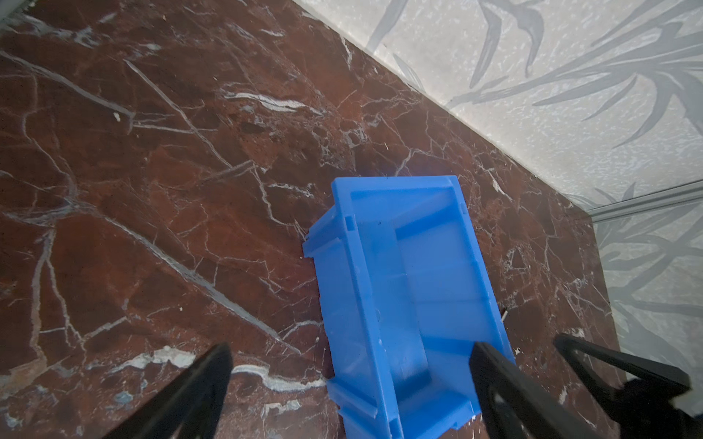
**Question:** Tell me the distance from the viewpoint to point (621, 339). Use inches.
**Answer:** 24.7 inches

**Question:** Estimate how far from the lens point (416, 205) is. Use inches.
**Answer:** 11.7 inches

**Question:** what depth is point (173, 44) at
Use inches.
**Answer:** 10.8 inches

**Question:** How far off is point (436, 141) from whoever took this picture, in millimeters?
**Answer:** 458 millimeters

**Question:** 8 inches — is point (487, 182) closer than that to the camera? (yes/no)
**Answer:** No

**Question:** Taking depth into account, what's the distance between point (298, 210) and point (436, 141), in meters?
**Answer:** 0.305 meters

